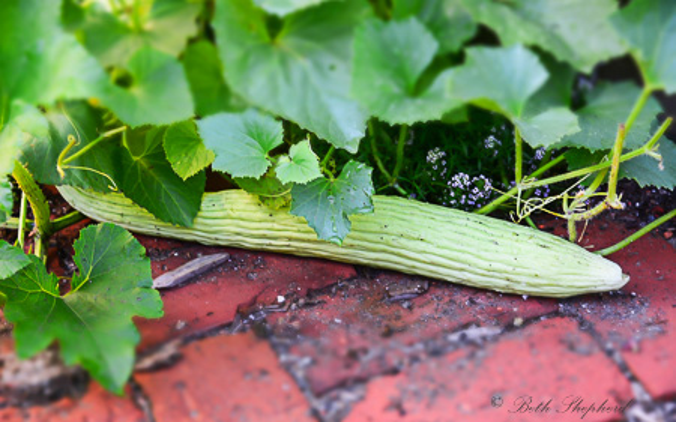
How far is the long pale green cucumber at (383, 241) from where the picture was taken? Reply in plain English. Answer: From the lens, the long pale green cucumber at (383, 241) is about 78.3 centimetres away.
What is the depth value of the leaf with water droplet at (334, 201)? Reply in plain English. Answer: The leaf with water droplet at (334, 201) sits 74.7 centimetres from the camera.
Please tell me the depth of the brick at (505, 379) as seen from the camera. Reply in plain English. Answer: The brick at (505, 379) appears at a camera distance of 66.5 centimetres.
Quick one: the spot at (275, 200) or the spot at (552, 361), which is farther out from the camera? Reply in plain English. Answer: Between the spot at (275, 200) and the spot at (552, 361), the one that lies farther from the camera is the spot at (275, 200).
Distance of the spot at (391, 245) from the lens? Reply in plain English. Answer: Measured from the camera, the spot at (391, 245) is 78.2 centimetres away.
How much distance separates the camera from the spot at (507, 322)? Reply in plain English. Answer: Relative to the camera, the spot at (507, 322) sits at a depth of 74.0 centimetres.
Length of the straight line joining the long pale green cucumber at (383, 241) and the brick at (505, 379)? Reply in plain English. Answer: The brick at (505, 379) lies at a distance from the long pale green cucumber at (383, 241) of about 17.0 centimetres.
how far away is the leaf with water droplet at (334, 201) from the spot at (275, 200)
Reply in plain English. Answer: The actual distance between the spot at (275, 200) and the leaf with water droplet at (334, 201) is close to 7.0 centimetres.
